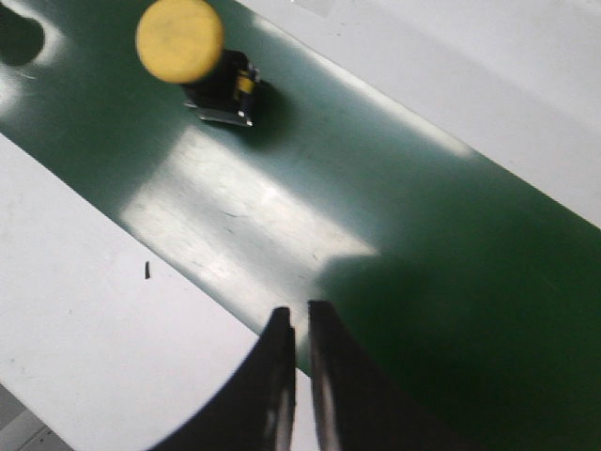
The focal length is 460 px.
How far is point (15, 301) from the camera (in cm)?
34.4
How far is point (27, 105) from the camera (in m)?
0.283
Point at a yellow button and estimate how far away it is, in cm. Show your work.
Location: (180, 32)
Opposite edges: (136, 41), (223, 41)
Apparent span = 223 - 136 = 87 px
Real span: about 3.1 cm
Distance = focal length * real span / apparent span = 460 * 3.1 / 87 = 16.4 cm
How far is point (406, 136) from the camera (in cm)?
24.6
